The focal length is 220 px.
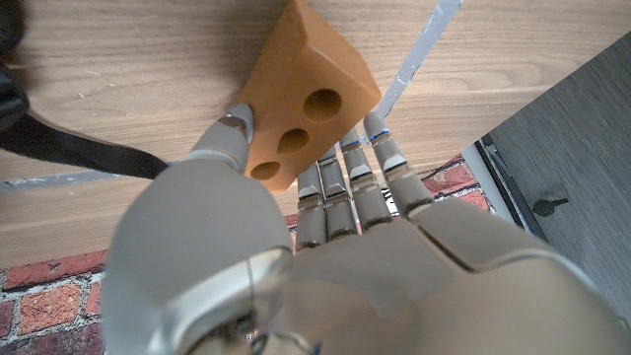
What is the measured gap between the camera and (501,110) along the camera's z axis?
285mm

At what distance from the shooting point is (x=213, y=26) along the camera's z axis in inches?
4.85

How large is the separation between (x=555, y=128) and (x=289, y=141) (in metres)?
1.617

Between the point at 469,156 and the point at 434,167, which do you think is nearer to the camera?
the point at 434,167

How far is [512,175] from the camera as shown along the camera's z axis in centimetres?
134.2

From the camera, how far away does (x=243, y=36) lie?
0.132 m

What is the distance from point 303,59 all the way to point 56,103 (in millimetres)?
171

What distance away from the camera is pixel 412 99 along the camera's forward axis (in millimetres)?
223

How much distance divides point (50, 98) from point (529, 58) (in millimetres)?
384

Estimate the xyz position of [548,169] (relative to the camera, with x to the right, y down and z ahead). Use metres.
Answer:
(1.262, -0.068, 1.164)

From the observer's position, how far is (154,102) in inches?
6.25

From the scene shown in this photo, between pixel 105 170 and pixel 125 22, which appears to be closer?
pixel 125 22

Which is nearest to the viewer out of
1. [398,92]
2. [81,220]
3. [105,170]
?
[105,170]

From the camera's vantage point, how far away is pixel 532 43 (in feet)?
0.628

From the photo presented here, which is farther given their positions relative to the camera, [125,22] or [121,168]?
[121,168]

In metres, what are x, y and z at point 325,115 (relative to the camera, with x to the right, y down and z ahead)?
(0.008, -0.034, 0.120)

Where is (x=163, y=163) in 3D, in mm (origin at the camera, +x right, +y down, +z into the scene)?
(-147, -18, 219)

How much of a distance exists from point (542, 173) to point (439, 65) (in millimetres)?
1521

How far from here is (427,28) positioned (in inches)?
6.09

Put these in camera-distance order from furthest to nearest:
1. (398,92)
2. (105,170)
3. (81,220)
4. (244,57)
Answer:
(81,220), (398,92), (105,170), (244,57)

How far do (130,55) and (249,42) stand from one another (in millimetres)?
68

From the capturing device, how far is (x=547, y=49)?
20.2 centimetres
